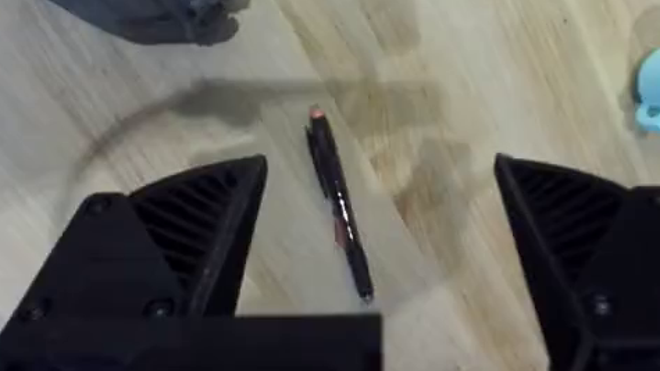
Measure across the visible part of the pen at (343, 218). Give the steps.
True size ≈ 13.7 cm
Endpoints: (311, 111), (369, 302)
Size in the image = √((369 - 311)² + (302 - 111)²) = 200 px
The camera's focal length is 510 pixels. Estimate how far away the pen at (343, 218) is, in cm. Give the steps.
Distance from the camera = focal length · true size / size in the image = 510 · 13.7 / 200 = 34.9 cm
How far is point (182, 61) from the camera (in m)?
0.302
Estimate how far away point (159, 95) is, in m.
0.301
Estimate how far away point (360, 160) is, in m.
0.340
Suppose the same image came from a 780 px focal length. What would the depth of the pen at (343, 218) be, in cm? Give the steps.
Distance from the camera = focal length · true size / size in the image = 780 · 13.7 / 200 = 53.4 cm
